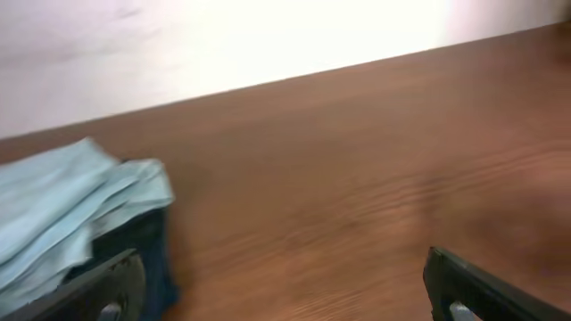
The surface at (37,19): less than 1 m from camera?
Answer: yep
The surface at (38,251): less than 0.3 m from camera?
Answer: yep
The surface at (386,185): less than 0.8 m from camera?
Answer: yep
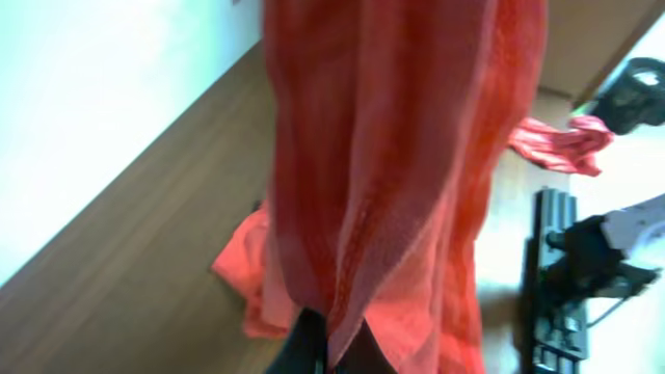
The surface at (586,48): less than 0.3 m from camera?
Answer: nope
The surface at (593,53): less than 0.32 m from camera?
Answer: nope
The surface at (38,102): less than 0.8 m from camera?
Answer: yep
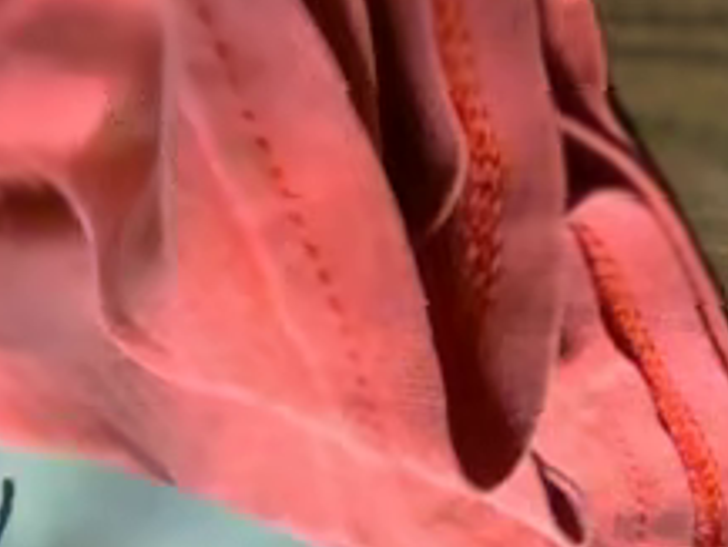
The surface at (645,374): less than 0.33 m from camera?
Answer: yep
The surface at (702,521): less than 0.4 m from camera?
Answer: yep
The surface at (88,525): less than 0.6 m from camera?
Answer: yep
